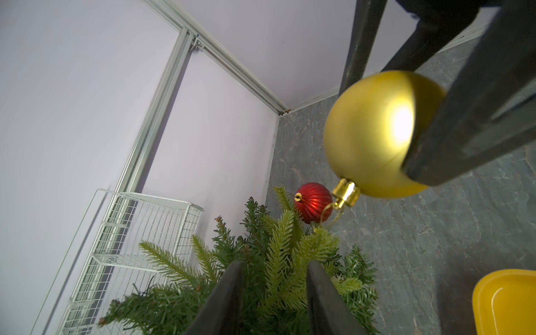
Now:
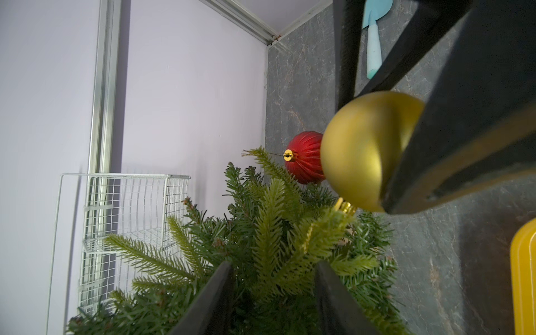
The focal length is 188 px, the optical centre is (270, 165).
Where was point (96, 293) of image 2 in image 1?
[83, 315]
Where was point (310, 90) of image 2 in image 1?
[311, 154]
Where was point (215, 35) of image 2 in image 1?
[240, 102]
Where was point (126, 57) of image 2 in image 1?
[171, 107]
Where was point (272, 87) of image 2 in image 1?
[279, 147]
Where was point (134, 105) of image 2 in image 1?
[167, 143]
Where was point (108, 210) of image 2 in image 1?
[121, 229]
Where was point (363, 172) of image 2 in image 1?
moved
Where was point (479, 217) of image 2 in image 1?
[449, 277]
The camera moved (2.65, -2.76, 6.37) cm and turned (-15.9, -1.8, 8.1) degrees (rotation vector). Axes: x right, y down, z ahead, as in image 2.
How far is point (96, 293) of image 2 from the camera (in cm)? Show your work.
In image 1: (83, 315)
Lens distortion: small, but non-square pixels can throw off triangulation
Depth ≈ 34.8 cm
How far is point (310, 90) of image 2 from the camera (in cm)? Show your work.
In image 1: (311, 154)
Lens distortion: small
Without the rotation = (311, 154) rotated by (15.9, 1.8, -8.1) degrees = (314, 93)
Disparity in x = 314 − 310 = 4 px, too small to triangulate
Depth ≈ 48.1 cm
